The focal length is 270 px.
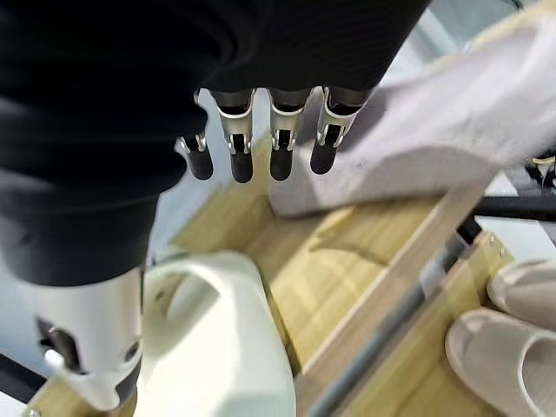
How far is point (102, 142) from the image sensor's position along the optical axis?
1.95 inches

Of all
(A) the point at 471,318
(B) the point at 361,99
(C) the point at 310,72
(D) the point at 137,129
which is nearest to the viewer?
(D) the point at 137,129

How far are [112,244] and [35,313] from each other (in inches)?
1.07

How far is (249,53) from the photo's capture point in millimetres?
61

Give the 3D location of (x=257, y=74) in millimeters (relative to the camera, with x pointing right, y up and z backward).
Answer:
(-2, 39, -72)

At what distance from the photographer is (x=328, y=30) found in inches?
2.37

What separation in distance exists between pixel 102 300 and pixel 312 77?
7.9 centimetres

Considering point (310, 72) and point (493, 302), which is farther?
point (493, 302)

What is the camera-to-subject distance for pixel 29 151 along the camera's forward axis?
0.151 ft

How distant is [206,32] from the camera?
4.9 cm

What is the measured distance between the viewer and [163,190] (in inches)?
2.42

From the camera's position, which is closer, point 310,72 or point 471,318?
point 310,72

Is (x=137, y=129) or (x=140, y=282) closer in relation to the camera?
(x=137, y=129)

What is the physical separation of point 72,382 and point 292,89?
10.4cm

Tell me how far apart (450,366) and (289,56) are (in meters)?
0.464

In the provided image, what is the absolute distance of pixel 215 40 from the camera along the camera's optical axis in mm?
51

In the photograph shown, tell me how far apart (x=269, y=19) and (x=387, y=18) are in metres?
0.026

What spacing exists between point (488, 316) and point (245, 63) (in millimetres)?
450

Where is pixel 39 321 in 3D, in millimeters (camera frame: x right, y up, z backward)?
(-54, -24, -66)

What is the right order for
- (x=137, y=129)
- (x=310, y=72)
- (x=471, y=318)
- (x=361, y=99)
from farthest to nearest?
(x=471, y=318) > (x=361, y=99) > (x=310, y=72) > (x=137, y=129)

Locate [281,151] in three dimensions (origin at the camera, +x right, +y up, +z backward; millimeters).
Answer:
(10, 41, -158)

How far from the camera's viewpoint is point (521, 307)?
13.84 inches

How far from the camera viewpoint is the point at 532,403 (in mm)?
263
